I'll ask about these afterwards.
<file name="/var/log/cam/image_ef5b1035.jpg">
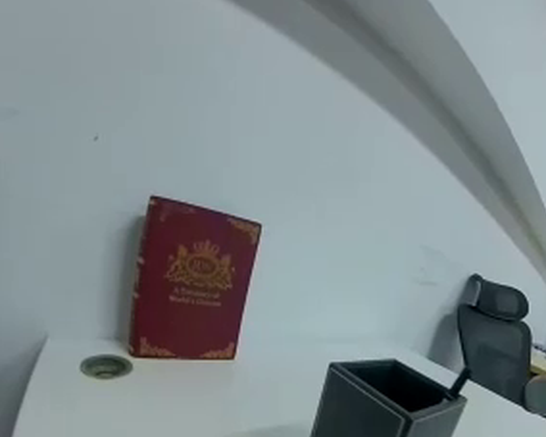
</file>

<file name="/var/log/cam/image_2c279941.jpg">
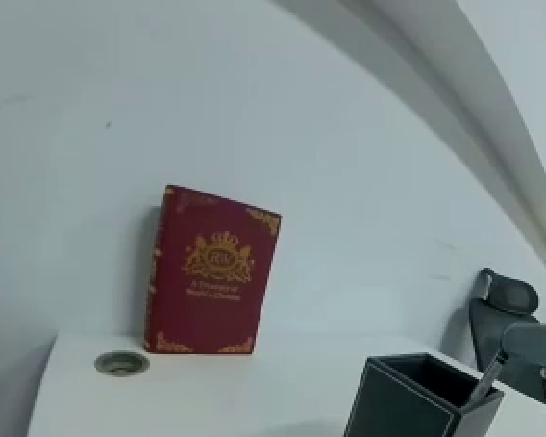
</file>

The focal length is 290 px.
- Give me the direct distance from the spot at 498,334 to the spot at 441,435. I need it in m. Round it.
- About 1.02 meters
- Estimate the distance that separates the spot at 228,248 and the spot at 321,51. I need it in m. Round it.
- About 0.39 meters
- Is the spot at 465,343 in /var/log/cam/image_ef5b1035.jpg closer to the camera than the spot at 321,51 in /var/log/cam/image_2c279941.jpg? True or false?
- False
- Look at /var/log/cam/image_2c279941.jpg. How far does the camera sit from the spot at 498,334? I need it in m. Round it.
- About 0.79 meters
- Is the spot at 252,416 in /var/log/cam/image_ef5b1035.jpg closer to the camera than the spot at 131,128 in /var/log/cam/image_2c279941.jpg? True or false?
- True
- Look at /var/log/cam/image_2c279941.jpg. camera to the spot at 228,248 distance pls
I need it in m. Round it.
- About 0.41 meters
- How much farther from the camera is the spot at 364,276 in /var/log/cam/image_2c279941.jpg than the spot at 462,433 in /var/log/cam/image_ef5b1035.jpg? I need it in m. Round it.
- 0.37 meters
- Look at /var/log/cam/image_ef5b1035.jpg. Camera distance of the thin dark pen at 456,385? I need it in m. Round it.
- About 0.17 meters
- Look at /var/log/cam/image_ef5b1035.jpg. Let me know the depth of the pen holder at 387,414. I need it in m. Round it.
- About 0.14 meters
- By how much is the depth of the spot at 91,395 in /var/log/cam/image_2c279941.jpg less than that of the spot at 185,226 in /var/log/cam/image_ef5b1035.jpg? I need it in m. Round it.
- 0.16 meters
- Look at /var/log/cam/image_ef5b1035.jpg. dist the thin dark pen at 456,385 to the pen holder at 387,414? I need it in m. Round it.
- About 0.08 meters
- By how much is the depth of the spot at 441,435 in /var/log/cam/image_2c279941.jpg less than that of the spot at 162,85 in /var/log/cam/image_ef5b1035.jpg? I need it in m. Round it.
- 0.33 meters
